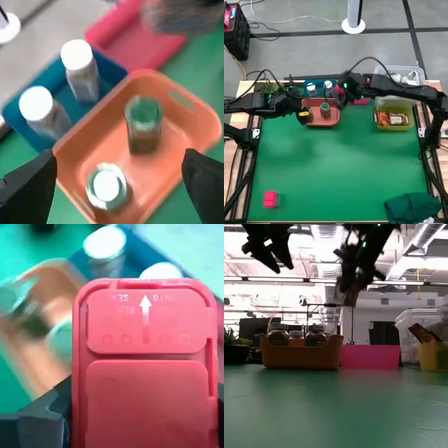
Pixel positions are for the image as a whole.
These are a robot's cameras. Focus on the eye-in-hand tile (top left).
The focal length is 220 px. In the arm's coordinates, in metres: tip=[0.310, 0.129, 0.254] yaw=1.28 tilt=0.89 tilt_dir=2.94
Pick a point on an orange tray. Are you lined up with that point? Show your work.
Orange tray: at (198, 128)
Where the gripper would land if lowered vertically: (124, 220)
Offset right in the image ~ 0.115 m
Offset up in the image ~ 0.119 m
Image right, in the arm's axes = (cos(yaw), sin(yaw)) = (cos(1.28), sin(1.28)) = (0.287, 0.958)
Image up, in the arm's axes = (-sin(yaw), cos(yaw)) = (-0.958, 0.287)
Move = offset right * image right + offset up * image up = 0.115 * (0.287, 0.958) + 0.119 * (-0.958, 0.287) = (-0.081, 0.144) m
New position = tip + move = (0.310, 0.129) + (-0.081, 0.144) = (0.229, 0.273) m
Distance to move = sqrt((-0.081)**2 + 0.144**2) = 0.165 m
Lined up (within 0.02 m)? 0.165 >= 0.02, so no
